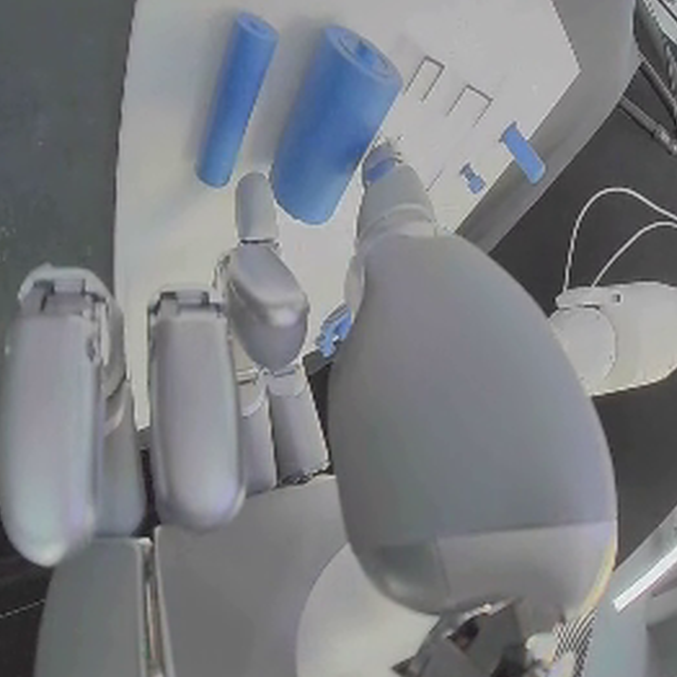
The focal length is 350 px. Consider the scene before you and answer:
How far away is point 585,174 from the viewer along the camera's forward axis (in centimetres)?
58.0

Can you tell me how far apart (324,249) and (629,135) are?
2.342ft

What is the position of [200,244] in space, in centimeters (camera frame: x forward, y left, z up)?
(15.6, 6.6, 3.5)

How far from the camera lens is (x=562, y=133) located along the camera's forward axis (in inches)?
15.07

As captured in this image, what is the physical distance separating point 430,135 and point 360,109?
0.08m

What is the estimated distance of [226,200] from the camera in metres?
0.14

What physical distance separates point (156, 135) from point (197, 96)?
1.8 centimetres

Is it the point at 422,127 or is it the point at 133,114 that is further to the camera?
the point at 422,127

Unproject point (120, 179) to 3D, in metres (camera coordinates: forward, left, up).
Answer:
(0.104, 0.078, 0.043)

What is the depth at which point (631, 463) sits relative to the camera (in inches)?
31.60

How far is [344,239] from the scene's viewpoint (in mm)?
249

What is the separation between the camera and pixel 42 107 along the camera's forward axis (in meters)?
0.07

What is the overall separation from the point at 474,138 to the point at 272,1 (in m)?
0.19

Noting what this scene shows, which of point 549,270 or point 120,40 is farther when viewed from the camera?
point 549,270

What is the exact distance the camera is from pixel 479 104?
0.17 metres

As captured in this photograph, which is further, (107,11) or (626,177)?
(626,177)

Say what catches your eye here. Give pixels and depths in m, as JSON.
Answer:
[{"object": "thick blue cylinder", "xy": [334, 122], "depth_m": 0.106}]

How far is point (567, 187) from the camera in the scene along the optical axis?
0.61 meters
